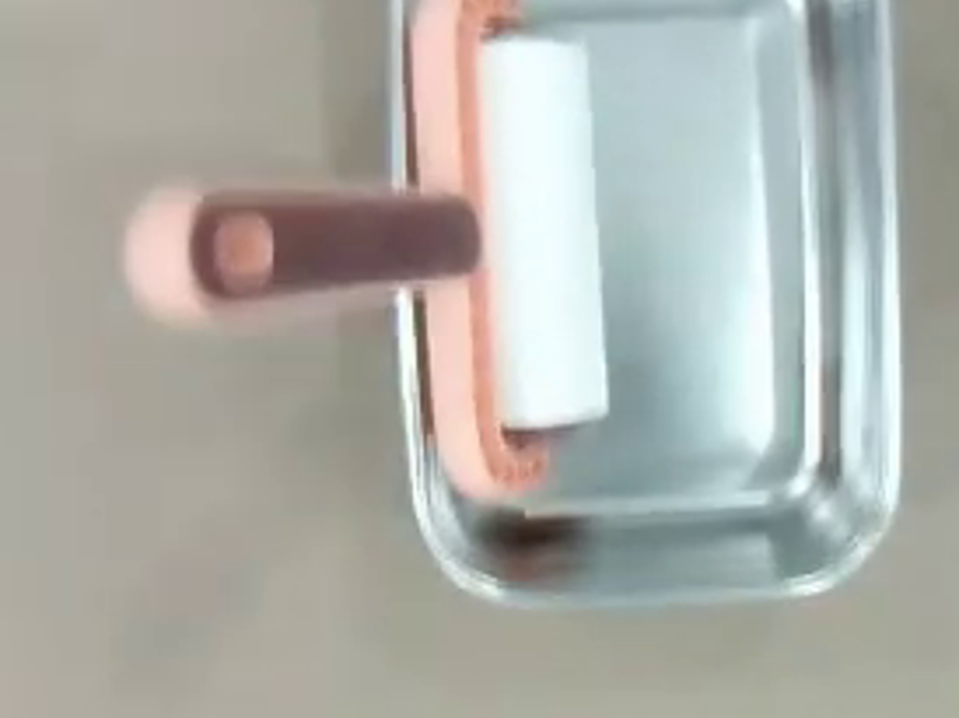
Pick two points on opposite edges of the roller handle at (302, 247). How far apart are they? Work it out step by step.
True size ≈ 2.1 cm
Edges: (302, 190), (302, 299)
Size in pixels = 299 − 190 = 109 px
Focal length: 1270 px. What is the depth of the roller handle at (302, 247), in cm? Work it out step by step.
Distance from the camera = focal length × true size / size in pixels = 1270 × 2.1 / 109 = 24.5 cm
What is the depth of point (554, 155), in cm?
32.6
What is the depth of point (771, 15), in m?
0.363
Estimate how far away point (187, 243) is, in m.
0.211
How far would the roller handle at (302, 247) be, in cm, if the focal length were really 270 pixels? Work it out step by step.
Distance from the camera = focal length × true size / size in pixels = 270 × 2.1 / 109 = 5.2 cm
